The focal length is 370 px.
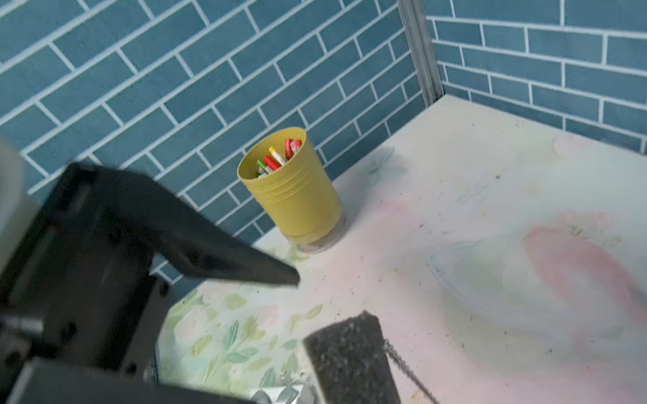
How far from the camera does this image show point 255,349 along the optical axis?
531 mm

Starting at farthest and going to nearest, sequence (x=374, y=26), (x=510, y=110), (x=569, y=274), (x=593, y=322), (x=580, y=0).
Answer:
(x=374, y=26) → (x=510, y=110) → (x=580, y=0) → (x=569, y=274) → (x=593, y=322)

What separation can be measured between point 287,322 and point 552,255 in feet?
1.209

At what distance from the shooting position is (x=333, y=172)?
81.7 centimetres

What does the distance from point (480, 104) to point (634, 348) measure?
53.0 centimetres

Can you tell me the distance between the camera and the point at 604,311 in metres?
0.343

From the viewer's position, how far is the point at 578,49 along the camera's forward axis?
50.1 centimetres

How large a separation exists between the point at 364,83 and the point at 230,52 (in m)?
0.257

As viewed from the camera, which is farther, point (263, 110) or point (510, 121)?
point (263, 110)

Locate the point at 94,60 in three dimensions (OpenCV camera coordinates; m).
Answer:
(-0.317, -0.178, 0.608)

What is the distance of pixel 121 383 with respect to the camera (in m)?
0.132

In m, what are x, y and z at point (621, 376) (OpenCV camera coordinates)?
(0.277, 0.149, 0.295)

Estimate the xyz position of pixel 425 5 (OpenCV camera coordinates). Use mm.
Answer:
(197, -338, 740)

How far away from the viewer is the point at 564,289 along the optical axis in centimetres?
38.0

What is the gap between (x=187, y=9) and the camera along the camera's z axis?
0.630 m

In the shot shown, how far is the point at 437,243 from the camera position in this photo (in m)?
0.515

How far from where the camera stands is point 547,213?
465 millimetres

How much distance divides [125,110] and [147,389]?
58.8cm

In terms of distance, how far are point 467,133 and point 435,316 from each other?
0.361m

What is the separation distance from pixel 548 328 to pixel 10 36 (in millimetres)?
739

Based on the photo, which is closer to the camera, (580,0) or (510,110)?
(580,0)

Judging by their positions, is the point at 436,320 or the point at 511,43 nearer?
the point at 436,320

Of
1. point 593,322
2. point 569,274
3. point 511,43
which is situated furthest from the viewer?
point 511,43
